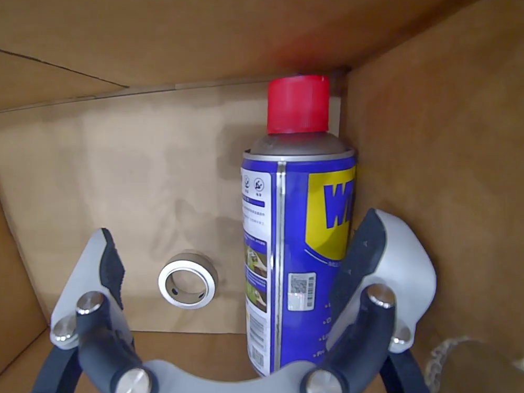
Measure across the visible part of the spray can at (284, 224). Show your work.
Actual size ≈ 6.0 cm
Edge pixels: (243, 226), (350, 223)
Apparent size = √((350 − 243)² + (226 − 223)²) = 107 px
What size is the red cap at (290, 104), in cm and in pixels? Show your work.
Actual size ≈ 3.2 cm
Edge pixels: (268, 104), (328, 104)
Apparent size = 328 − 268 = 60 px
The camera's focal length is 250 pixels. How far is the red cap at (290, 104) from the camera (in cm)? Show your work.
Distance from the camera = focal length × actual size ÷ apparent size = 250 × 3.2 ÷ 60 = 13.3 cm
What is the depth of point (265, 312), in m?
0.15
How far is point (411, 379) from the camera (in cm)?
7.1
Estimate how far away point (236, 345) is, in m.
0.23
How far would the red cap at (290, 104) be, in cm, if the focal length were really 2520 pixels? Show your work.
Distance from the camera = focal length × actual size ÷ apparent size = 2520 × 3.2 ÷ 60 = 134.4 cm
